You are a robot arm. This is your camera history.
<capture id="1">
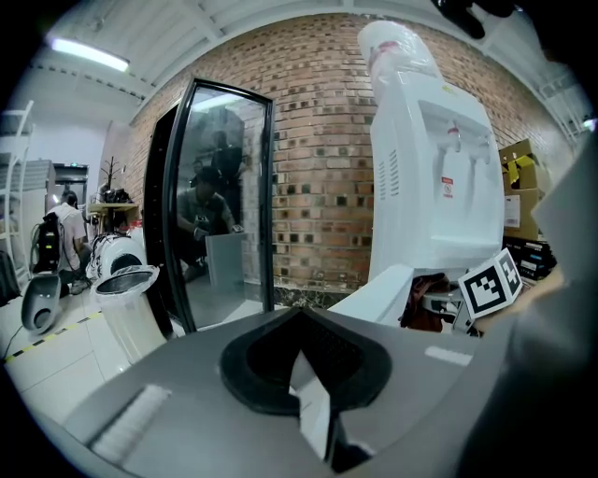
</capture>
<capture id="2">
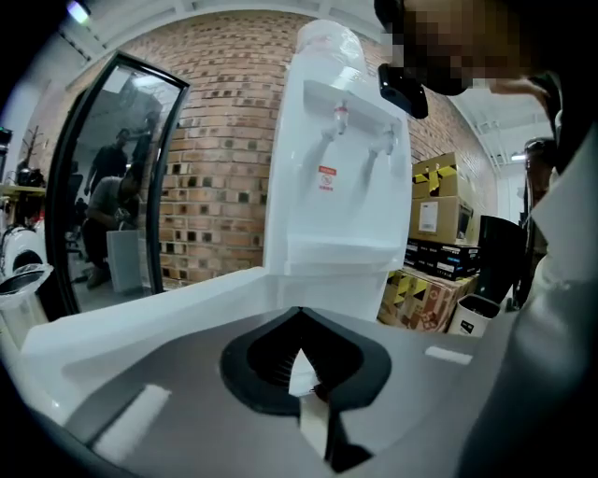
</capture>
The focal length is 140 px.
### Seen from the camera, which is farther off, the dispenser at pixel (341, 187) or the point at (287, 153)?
The dispenser at pixel (341, 187)

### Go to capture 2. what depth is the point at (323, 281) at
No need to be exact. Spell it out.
Two hundred fifty-nine millimetres

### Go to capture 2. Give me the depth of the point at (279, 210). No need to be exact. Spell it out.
One hundred ninety-four millimetres

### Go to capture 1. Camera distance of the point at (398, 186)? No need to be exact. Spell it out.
Two hundred seventy-seven millimetres

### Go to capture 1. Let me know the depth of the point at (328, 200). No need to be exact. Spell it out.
Six hundred thirty-six millimetres

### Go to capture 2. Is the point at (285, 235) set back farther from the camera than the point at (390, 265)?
No

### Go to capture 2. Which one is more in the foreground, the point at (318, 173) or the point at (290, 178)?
The point at (290, 178)

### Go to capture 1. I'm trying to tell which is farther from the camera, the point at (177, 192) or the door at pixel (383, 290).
The point at (177, 192)

